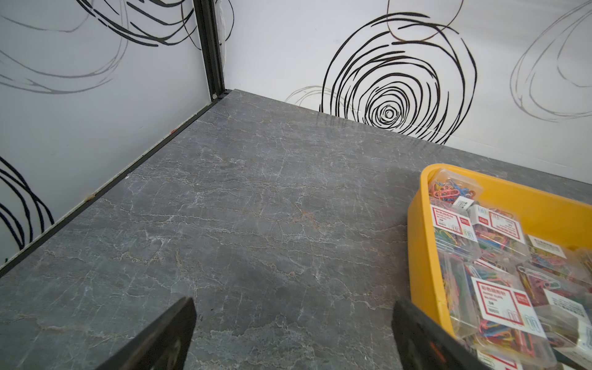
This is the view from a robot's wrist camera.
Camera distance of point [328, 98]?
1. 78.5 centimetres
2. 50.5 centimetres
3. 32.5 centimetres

2

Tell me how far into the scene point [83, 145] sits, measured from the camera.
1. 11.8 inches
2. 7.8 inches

1

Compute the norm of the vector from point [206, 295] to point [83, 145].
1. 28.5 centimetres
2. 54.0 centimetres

1

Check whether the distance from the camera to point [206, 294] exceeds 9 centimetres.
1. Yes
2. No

1

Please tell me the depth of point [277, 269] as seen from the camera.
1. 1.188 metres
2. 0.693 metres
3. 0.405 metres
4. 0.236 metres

4

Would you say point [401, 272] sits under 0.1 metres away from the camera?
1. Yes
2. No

2

